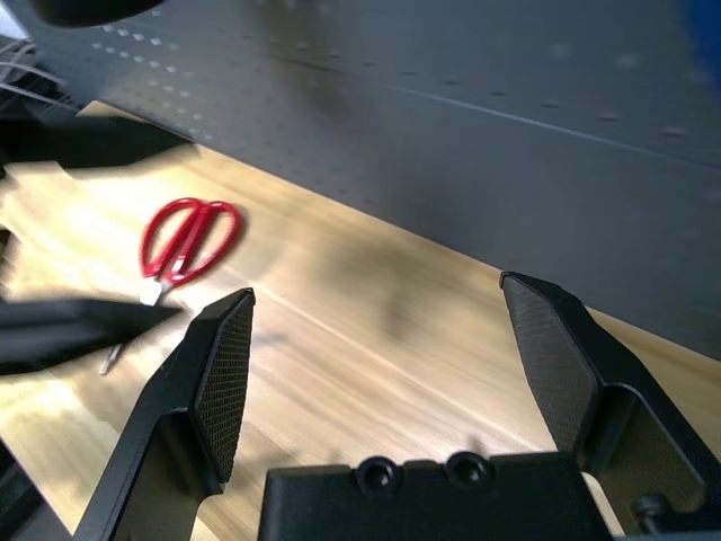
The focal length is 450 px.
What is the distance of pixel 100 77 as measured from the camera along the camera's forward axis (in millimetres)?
444

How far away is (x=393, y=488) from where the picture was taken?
61 mm

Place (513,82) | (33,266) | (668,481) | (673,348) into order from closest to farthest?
1. (668,481)
2. (513,82)
3. (673,348)
4. (33,266)

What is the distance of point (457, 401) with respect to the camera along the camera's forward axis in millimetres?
279

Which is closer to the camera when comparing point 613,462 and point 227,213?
point 613,462

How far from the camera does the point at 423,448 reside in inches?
10.53

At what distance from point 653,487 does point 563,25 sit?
159mm

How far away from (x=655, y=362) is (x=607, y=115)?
0.17 metres

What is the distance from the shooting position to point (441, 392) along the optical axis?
28.3cm

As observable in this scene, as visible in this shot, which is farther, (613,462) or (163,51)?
(163,51)

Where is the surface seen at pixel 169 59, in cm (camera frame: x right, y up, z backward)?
(-14.3, 16.5, -34.4)

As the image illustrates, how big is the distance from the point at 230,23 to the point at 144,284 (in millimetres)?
199

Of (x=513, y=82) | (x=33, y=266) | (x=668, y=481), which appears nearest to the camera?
(x=668, y=481)

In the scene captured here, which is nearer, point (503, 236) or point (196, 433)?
point (196, 433)

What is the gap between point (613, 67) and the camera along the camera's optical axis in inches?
6.55

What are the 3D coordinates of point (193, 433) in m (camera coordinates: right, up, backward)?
(-0.034, -0.034, -0.094)

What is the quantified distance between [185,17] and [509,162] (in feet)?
0.76

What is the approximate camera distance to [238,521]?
253 millimetres

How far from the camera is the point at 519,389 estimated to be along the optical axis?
0.908ft

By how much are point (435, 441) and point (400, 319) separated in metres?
0.08

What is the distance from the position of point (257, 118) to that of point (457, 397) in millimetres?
245

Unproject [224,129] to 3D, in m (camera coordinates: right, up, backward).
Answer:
(-0.109, 0.121, -0.379)

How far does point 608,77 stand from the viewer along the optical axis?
0.559ft
